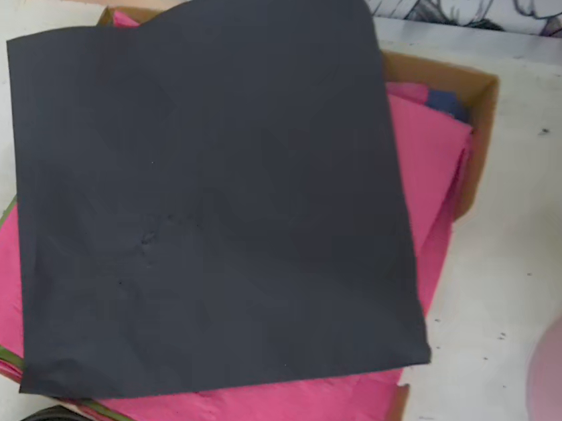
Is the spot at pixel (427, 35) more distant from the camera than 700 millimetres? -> nope
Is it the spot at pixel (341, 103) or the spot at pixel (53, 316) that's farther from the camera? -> the spot at pixel (341, 103)
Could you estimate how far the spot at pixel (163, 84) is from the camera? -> 252 millimetres
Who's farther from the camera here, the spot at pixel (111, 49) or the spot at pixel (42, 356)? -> the spot at pixel (111, 49)
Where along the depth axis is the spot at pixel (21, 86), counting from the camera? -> 237 millimetres
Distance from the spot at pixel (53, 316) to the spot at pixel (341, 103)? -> 179 millimetres
